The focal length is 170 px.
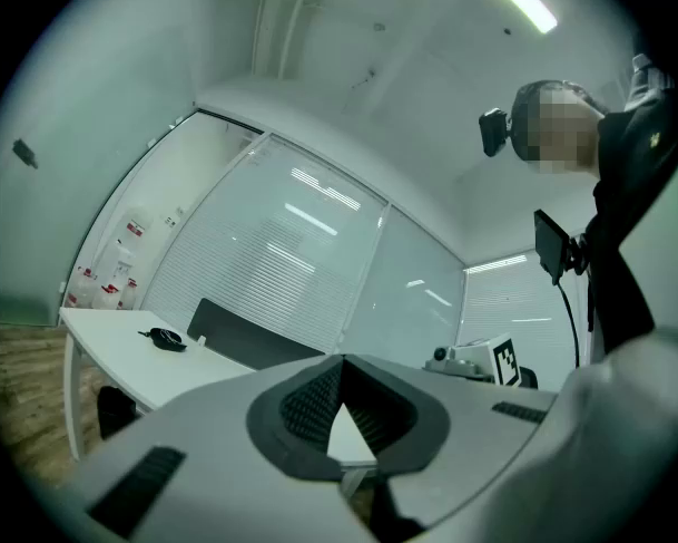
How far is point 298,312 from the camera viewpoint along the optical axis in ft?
3.189

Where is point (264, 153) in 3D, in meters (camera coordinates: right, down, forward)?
(-0.578, -0.926, 1.098)

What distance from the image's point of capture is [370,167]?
143.8 centimetres

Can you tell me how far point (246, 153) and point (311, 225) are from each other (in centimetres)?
78.4

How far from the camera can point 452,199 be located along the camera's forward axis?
6.252ft

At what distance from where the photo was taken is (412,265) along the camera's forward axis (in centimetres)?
138.4

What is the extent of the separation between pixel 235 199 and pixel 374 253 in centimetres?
104.8

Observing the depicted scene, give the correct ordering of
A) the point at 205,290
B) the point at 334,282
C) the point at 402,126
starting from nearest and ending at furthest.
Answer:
the point at 205,290, the point at 334,282, the point at 402,126

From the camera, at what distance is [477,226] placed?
1774 millimetres

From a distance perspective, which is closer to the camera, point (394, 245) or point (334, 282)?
point (334, 282)

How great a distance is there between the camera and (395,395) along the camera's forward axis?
0.061 m

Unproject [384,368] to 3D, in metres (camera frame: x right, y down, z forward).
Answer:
(0.026, 0.055, 0.085)

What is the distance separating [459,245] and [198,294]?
243.4 cm

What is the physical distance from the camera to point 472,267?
5.486ft

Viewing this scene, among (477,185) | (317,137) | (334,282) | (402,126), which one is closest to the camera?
(334,282)

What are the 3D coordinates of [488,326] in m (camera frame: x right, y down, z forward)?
(1.428, 0.513, 1.252)

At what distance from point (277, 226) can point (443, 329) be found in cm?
165.1

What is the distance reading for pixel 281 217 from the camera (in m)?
1.054

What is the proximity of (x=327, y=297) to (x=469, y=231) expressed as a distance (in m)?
2.036

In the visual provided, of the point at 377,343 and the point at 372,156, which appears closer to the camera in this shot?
the point at 377,343

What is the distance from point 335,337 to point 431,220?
1499 mm

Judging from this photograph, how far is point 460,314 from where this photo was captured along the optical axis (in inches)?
60.03
